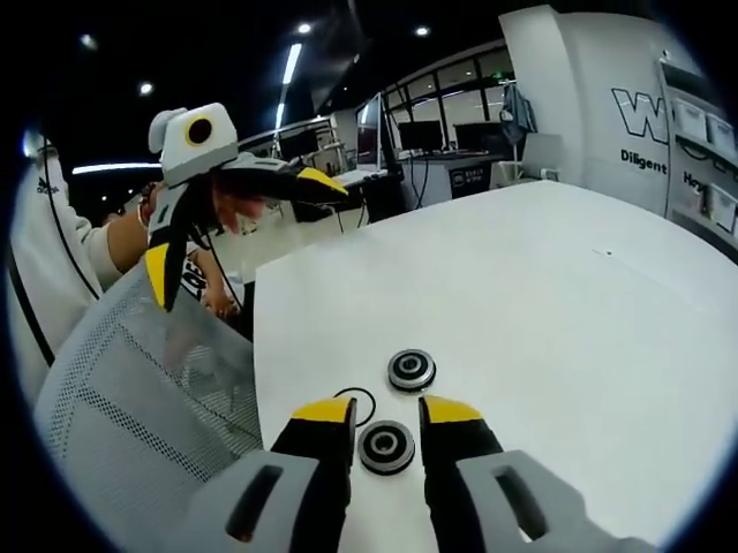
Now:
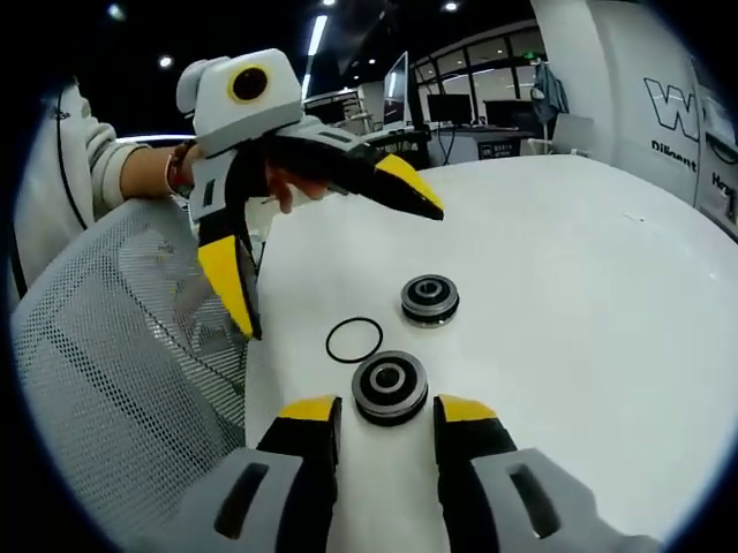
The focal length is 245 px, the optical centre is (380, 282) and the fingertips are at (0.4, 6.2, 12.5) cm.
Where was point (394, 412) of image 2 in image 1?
[391, 467]
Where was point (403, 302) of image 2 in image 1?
[389, 375]
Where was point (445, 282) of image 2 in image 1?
[424, 356]
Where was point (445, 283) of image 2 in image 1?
[424, 358]
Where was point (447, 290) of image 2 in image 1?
[426, 364]
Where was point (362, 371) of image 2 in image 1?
[364, 437]
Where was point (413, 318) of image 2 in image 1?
[399, 389]
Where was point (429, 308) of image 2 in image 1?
[412, 382]
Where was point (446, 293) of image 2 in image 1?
[425, 366]
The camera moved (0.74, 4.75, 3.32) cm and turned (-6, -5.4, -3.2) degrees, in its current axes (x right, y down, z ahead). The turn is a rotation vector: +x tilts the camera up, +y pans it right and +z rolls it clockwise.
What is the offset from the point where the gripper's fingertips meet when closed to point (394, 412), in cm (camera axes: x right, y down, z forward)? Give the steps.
Match in image 1: (391, 467)
Lens distortion: too large to triangulate
Estimated depth ≈ 11.1 cm
Right of the camera ≈ 0.7 cm
Down from the camera ≈ 6.6 cm
From the fingertips = (right, down, depth) − fingertips = (0.7, 6.6, 11.1) − (0.4, 6.2, 12.5) = (0.3, 0.4, -1.4) cm
If I closed now, would that point be between the fingertips? yes
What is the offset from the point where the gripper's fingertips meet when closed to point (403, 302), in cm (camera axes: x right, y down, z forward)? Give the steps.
Match in image 1: (389, 375)
Lens distortion: too large to triangulate
Estimated depth ≈ 17.6 cm
Right of the camera = (x − centre x) × depth / focal length = (403 − 380) × 17.6 / 245 = 1.7 cm
Down from the camera = (y − centre y) × depth / focal length = (302 − 282) × 17.6 / 245 = 1.4 cm
From the fingertips = (right, down, depth) − fingertips = (1.7, 1.4, 17.6) − (0.4, 6.2, 12.5) = (1.3, -4.8, 5.1) cm
If I closed now, would that point be between the fingertips? no
